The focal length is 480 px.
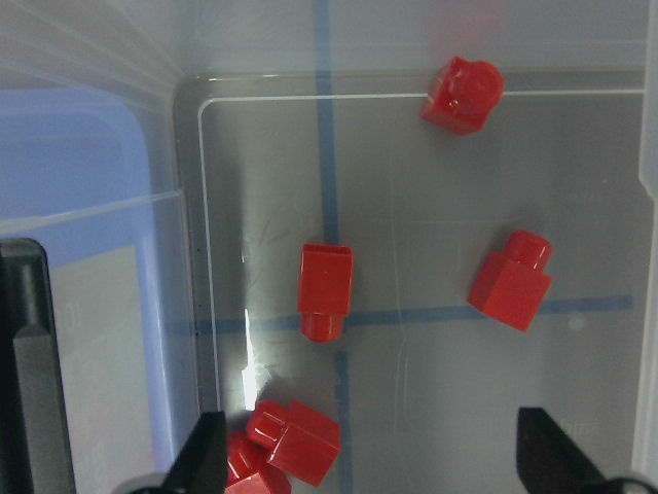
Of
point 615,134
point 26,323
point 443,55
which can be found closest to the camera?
point 26,323

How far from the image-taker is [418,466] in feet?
1.11

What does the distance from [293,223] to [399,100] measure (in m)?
0.10

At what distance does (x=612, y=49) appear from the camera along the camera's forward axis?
28.0 centimetres

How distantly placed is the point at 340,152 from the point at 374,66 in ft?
0.18

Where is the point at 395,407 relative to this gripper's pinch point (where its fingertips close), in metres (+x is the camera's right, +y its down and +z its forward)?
(0.032, 0.053, 0.172)

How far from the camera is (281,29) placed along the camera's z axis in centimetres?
23.9

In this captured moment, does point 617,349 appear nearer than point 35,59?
No

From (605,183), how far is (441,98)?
0.446 feet

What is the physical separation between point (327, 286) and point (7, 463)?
0.17m

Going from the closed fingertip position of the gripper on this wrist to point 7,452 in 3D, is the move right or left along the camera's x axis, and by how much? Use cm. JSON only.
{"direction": "left", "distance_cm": 11.4}

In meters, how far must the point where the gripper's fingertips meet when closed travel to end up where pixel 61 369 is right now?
0.10

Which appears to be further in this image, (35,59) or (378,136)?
(378,136)

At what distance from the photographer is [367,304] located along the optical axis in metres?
0.32

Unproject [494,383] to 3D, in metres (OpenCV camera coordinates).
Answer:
(0.113, 0.094, 0.332)

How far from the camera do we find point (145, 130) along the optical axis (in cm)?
26.8

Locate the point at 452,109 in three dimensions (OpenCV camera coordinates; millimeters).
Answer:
(66, -76, 261)

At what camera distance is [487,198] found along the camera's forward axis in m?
0.31

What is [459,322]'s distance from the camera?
0.33 meters

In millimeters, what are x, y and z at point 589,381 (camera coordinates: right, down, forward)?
(181, 93, 335)

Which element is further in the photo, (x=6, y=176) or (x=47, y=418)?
(x=6, y=176)

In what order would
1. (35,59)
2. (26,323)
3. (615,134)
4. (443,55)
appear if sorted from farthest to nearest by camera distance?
1. (615,134)
2. (443,55)
3. (35,59)
4. (26,323)

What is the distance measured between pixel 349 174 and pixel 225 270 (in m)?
0.10

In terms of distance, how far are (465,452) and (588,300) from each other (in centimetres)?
13.7

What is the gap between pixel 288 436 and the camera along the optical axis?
0.965 feet

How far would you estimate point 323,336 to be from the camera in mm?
287

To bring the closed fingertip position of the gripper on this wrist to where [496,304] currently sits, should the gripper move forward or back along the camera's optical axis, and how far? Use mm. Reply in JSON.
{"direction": "forward", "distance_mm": 125}
